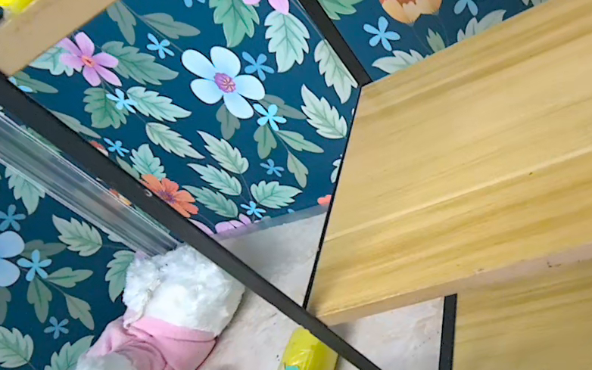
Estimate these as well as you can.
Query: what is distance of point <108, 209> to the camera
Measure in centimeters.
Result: Maybe 89.8 cm.
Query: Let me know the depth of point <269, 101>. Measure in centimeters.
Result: 64.2 cm or so.
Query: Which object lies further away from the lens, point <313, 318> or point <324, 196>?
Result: Point <324, 196> is further away.
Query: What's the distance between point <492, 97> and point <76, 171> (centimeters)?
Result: About 70.7 cm.
